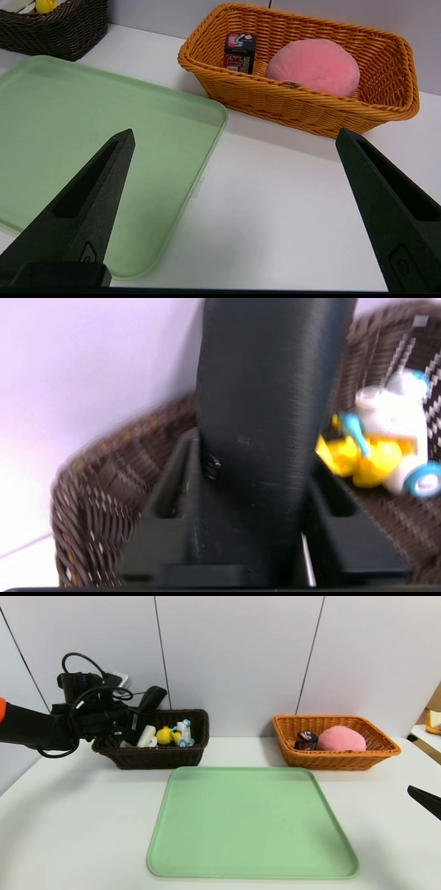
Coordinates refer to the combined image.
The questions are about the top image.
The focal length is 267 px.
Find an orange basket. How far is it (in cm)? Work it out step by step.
Pixel: (295, 104)
Endpoints: (179, 50), (419, 95)
Size in the image = √((419 - 179)² + (95 - 50)²) = 244 px
Physical size ≈ 28.9 cm
Distance from the camera = focal length · physical size / size in the image = 267 · 28.9 / 244 = 31.6 cm
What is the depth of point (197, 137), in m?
0.367
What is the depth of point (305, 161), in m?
0.348
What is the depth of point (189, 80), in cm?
45.1
